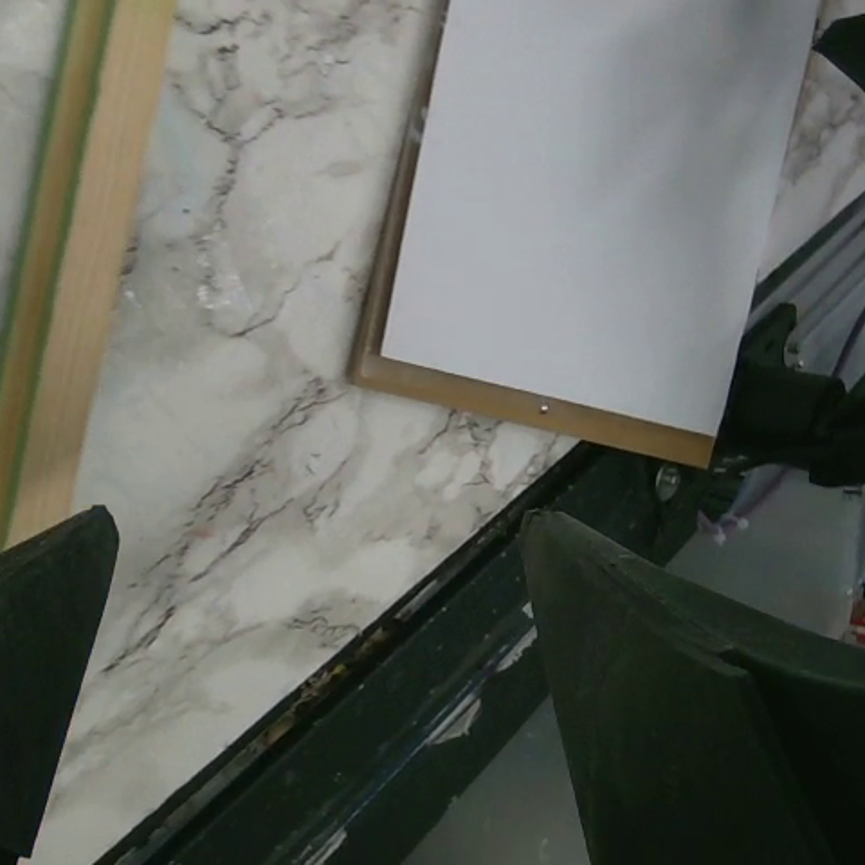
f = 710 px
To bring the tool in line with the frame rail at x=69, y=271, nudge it left.
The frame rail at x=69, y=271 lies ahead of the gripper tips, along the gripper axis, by 0.067 metres.
